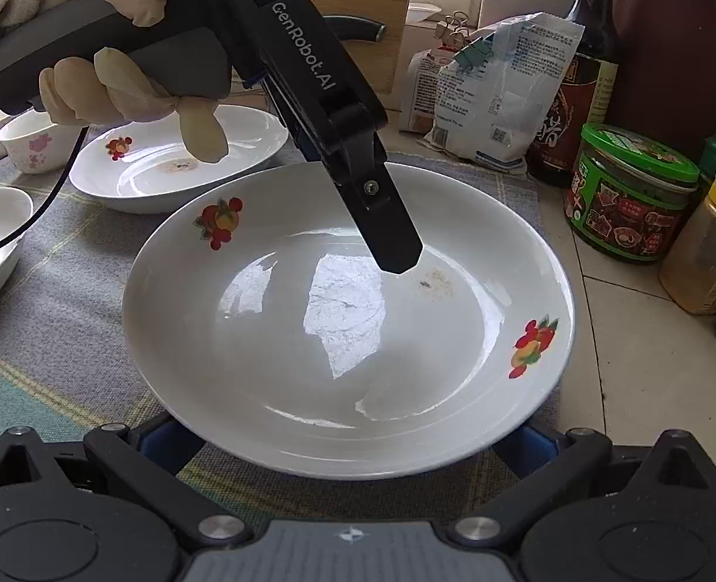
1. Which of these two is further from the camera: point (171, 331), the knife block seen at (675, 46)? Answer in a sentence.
Of point (171, 331) and the knife block seen at (675, 46), the one sitting further away is the knife block seen at (675, 46).
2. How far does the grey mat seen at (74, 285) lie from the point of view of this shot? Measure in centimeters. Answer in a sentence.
The grey mat seen at (74, 285) lies at roughly 22.4 cm from the camera.
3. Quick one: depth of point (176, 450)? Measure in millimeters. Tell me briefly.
The camera sees point (176, 450) at a depth of 104 mm.
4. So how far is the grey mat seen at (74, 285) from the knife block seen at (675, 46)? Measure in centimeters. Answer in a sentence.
The direct distance between the grey mat seen at (74, 285) and the knife block seen at (675, 46) works out to 48.9 cm.
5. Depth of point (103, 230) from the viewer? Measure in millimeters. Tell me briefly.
The camera is separated from point (103, 230) by 271 mm.
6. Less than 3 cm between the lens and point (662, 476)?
No
